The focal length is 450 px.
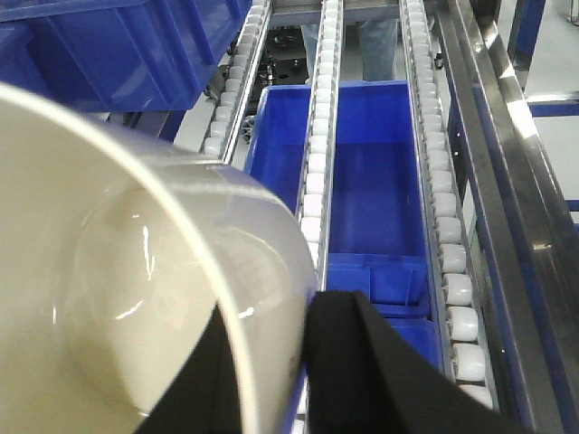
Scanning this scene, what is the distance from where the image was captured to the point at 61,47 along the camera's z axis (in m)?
0.570

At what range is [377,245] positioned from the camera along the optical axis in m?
0.881

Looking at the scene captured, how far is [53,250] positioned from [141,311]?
0.037m

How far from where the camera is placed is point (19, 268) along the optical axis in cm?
15.0

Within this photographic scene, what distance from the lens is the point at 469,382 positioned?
0.386 metres

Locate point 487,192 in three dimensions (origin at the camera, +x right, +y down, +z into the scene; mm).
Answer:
(225, -11, 525)

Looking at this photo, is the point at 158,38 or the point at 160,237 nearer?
the point at 160,237

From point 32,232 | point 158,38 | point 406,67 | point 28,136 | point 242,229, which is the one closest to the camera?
point 242,229

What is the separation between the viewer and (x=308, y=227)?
503 mm

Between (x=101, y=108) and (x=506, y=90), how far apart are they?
0.552m

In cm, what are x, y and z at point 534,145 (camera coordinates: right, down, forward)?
(27.7, -6.5, 52.3)

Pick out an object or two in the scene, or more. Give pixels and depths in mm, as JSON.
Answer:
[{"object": "open blue crate", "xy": [371, 172], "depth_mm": 1002}]

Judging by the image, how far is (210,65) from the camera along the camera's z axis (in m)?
0.673

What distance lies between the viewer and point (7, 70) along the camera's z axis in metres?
0.525

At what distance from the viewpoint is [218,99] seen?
0.711 m

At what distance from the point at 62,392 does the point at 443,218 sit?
42.0cm

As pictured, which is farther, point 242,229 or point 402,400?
point 242,229

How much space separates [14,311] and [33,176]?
0.049 meters
